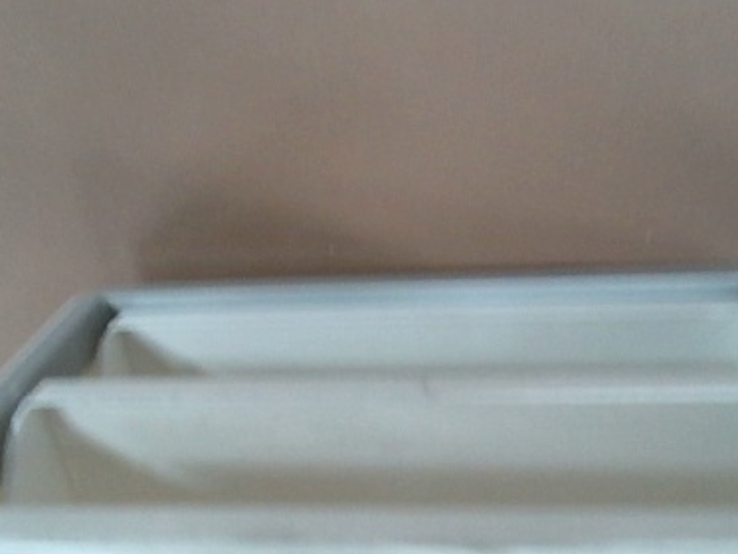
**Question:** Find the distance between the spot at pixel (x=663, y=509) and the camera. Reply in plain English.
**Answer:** Relative to the camera, the spot at pixel (x=663, y=509) sits at a depth of 23.3 cm.

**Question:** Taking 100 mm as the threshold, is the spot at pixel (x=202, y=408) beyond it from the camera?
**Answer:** Yep.

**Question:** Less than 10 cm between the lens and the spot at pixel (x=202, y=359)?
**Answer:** Nope.

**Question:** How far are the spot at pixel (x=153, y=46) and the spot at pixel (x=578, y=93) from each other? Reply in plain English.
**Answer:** As the crow flies, the spot at pixel (x=153, y=46) to the spot at pixel (x=578, y=93) is 15.7 cm.

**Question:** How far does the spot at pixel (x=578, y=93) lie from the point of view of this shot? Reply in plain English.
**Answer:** The estimated depth of the spot at pixel (x=578, y=93) from the camera is 27.9 cm.

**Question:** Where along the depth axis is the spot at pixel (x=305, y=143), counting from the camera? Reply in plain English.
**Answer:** From where the picture was taken, the spot at pixel (x=305, y=143) is about 29.9 cm away.

